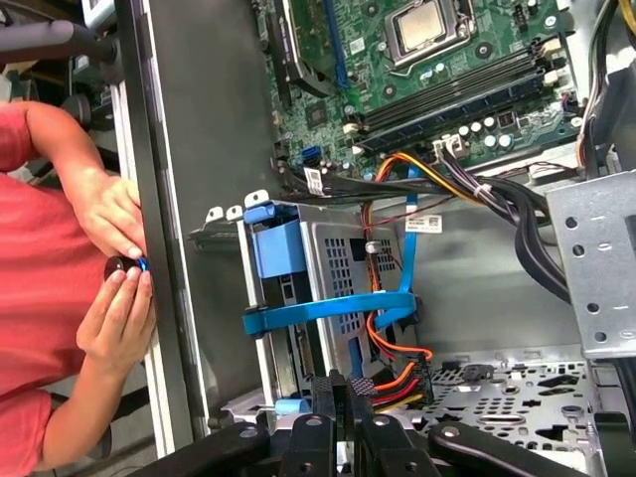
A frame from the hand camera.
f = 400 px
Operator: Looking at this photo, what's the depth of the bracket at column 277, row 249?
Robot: 216 mm.
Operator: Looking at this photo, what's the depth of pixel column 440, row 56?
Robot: 306 mm.
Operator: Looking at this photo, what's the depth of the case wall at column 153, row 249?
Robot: 245 mm.
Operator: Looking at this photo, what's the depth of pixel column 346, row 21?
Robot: 353 mm.
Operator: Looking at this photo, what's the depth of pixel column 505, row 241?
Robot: 301 mm.
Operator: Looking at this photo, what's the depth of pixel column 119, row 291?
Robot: 472 mm.
